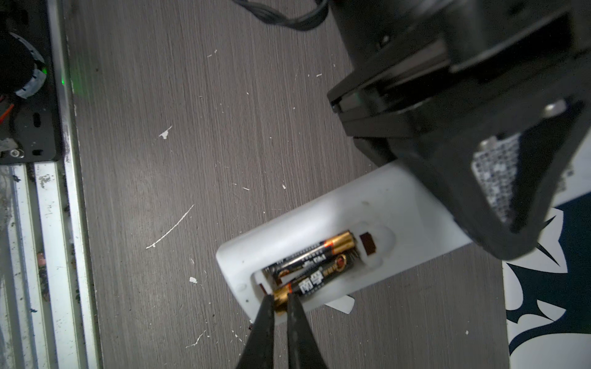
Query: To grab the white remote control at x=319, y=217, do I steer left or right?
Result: Should be right.
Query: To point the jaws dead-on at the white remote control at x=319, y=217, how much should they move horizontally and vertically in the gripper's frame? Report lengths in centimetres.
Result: You'd move 1.8 cm right and 3.3 cm up.
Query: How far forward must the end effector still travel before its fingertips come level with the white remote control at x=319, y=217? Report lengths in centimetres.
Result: Roughly 1.7 cm ahead of the tips.
